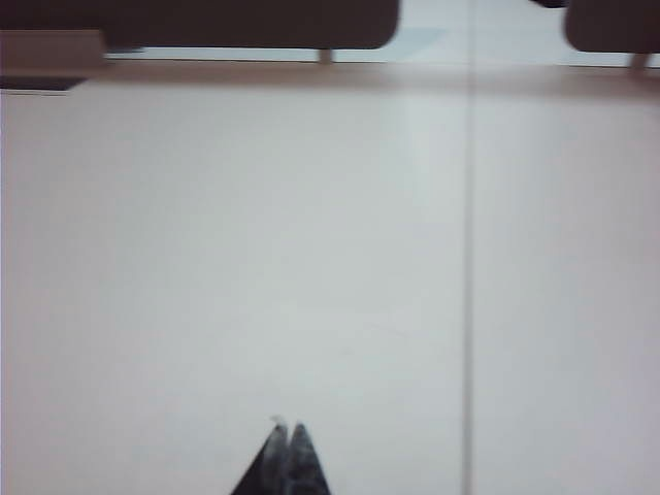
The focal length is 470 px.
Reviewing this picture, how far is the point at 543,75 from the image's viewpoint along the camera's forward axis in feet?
1.898

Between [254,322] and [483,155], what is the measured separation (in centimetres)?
26.6

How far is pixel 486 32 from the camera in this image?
0.749 metres

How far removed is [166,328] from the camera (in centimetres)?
27.1

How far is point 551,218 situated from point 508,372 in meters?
0.151

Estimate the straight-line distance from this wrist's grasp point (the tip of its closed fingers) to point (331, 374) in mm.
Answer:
147

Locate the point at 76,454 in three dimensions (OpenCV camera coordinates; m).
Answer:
(-0.117, 0.094, 0.212)

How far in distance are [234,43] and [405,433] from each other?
1.990 feet

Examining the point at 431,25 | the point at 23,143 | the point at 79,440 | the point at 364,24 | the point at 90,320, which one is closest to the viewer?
the point at 79,440

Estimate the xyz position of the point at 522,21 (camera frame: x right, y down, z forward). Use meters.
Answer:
(0.316, -0.381, 0.799)

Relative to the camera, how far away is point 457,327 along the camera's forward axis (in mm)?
261

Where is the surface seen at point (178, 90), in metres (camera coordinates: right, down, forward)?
(-0.199, -0.198, 0.597)

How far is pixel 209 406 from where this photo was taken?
0.228 metres

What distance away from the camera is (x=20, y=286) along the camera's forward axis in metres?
0.306

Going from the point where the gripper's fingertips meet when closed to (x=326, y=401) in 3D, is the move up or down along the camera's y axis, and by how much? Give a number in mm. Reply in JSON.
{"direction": "down", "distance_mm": 38}

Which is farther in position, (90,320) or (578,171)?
(578,171)

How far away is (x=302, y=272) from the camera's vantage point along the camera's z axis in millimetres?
305

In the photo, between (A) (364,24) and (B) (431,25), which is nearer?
(A) (364,24)

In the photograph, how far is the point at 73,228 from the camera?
0.357 m

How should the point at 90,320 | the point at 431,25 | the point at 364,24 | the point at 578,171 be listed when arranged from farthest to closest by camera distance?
the point at 431,25 → the point at 364,24 → the point at 578,171 → the point at 90,320

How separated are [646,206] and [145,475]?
364 mm

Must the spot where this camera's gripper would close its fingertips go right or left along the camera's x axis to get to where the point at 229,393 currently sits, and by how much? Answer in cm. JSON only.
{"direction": "left", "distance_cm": 4.4}

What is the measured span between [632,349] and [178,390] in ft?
0.767

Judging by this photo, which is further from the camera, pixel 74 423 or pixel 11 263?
pixel 11 263

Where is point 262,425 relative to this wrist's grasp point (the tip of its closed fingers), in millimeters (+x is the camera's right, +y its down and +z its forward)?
(-25, 46, 124)

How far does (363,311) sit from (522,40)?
2.014 ft

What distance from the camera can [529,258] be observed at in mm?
306
